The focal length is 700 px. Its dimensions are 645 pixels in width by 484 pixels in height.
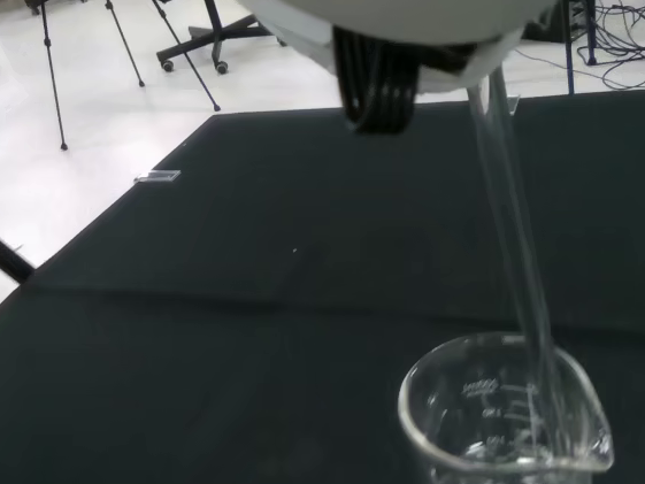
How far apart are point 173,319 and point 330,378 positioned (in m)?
0.142

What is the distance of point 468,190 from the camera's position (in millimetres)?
568

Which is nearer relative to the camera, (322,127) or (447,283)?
(447,283)

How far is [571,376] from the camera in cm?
25.5

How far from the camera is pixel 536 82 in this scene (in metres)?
2.530

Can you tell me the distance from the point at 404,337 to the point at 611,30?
274.3 centimetres

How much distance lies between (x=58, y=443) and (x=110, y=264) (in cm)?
19.2

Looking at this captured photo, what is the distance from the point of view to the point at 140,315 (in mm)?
515

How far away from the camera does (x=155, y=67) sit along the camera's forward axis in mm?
3608

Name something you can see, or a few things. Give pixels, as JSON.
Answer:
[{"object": "small clear glass beaker", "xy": [503, 432]}, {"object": "thin glass rod", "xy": [513, 232]}]

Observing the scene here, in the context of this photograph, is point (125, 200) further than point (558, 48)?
No

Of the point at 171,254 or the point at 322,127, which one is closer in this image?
the point at 171,254

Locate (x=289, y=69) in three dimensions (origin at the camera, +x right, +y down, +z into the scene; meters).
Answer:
(-0.151, -0.784, 3.199)

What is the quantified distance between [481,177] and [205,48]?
3.345 m

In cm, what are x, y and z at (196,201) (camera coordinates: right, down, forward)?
(-11.7, -3.7, 65.1)

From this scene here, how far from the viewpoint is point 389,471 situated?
354mm

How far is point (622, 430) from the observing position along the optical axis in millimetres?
346

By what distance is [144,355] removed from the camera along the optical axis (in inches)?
18.67
